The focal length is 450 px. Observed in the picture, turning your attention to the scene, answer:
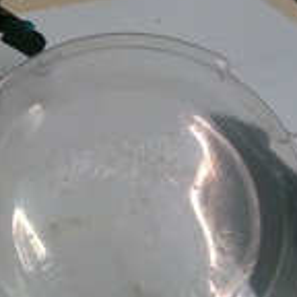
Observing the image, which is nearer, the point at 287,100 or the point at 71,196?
the point at 71,196

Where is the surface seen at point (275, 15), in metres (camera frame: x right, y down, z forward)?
(0.150, -0.163, 0.582)

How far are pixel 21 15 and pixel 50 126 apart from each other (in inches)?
19.40

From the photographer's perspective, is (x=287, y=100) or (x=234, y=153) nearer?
(x=234, y=153)

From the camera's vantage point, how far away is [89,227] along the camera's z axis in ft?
0.285

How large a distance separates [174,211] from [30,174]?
0.029m

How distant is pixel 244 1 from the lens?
0.605m

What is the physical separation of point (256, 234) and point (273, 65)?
0.435 meters

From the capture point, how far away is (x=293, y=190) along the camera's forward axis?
0.300ft

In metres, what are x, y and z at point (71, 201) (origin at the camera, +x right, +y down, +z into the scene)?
(-0.015, 0.010, 0.087)

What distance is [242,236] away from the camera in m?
0.091

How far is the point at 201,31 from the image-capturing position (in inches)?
21.20

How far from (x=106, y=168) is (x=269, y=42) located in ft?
1.571

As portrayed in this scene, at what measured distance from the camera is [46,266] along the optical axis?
0.083m

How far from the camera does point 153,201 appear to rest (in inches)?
3.57

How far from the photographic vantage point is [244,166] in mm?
94

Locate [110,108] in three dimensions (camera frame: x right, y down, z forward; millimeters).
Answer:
(-8, -8, 94)

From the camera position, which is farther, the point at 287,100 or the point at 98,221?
the point at 287,100

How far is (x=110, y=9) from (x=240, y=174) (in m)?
0.506

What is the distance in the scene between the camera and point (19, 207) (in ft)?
0.277

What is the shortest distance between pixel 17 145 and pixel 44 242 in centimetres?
2.0
